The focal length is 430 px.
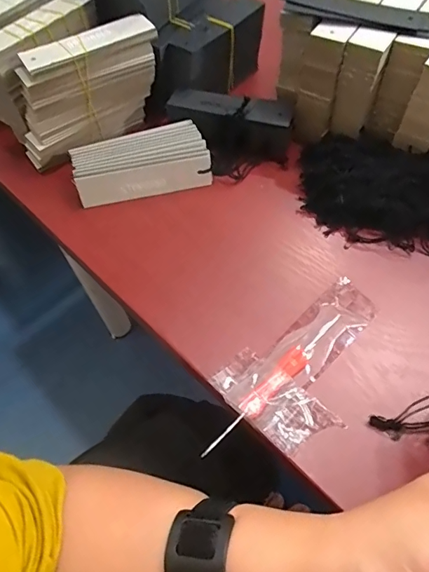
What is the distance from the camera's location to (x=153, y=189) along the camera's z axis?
1.373ft

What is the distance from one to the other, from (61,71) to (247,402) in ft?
1.09

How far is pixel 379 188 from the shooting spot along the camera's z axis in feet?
1.21

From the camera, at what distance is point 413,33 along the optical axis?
0.37 m

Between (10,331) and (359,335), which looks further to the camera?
(10,331)

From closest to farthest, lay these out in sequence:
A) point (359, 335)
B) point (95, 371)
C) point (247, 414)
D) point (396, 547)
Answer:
point (396, 547), point (247, 414), point (359, 335), point (95, 371)

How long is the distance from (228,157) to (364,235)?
155 millimetres

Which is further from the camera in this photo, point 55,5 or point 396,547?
point 55,5

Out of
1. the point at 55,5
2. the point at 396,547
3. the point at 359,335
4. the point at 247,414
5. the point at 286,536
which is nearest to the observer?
the point at 396,547

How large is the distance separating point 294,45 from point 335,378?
0.31 meters

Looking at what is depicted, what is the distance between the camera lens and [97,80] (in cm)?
41.9

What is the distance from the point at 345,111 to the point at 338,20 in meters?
0.08

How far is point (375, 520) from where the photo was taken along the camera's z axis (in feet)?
0.72

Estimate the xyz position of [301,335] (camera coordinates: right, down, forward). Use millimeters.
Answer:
(67, 38, 331)

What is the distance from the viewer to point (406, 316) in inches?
13.57

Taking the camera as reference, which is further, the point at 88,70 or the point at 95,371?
the point at 95,371

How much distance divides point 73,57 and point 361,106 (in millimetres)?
270

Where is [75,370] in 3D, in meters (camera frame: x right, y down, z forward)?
(-0.383, 0.233, 1.183)

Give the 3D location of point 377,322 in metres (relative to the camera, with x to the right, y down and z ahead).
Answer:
(0.130, 0.029, 0.341)

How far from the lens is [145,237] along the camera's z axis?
1.302ft

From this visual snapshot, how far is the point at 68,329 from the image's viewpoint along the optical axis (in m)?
1.20

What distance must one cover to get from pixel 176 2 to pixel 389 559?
51.5 centimetres

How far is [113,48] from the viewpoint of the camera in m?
0.41
